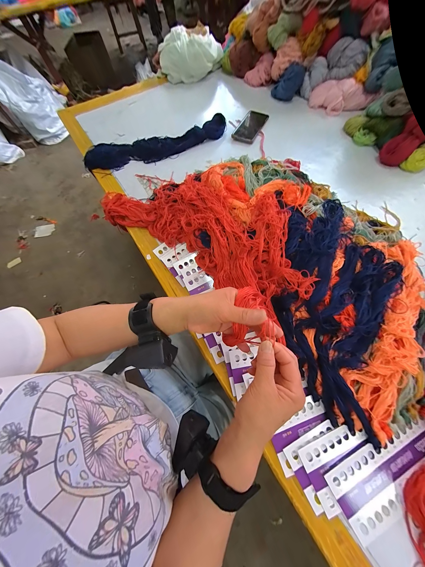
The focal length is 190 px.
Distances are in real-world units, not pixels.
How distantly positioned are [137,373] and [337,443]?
34.8 cm

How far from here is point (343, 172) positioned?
0.550 meters

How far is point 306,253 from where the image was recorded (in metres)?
0.356

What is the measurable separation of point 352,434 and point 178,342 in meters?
0.363

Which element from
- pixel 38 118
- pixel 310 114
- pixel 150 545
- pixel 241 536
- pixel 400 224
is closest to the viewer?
pixel 150 545

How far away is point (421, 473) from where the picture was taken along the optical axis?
0.899 ft

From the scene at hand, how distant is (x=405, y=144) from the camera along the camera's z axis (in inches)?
20.17

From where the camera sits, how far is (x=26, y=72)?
1.421m

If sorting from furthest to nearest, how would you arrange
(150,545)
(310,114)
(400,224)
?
(310,114)
(400,224)
(150,545)

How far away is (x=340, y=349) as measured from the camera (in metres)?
0.322

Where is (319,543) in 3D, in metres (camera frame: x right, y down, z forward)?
(0.146, 0.353, 0.258)

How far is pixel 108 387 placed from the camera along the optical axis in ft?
0.721

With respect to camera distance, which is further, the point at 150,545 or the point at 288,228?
the point at 288,228

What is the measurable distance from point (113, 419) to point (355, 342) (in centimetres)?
37.1

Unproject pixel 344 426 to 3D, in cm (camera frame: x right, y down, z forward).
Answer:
(20.9, 22.6, 30.0)

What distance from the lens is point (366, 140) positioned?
57.8 cm

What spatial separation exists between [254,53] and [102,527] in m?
1.254

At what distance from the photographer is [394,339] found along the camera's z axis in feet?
1.050

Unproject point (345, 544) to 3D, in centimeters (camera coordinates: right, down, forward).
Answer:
(18.0, 35.2, 25.6)

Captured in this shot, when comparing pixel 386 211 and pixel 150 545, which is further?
pixel 386 211

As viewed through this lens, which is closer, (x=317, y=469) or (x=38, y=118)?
(x=317, y=469)

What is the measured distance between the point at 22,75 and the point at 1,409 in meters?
2.469

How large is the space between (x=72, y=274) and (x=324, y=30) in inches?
65.24
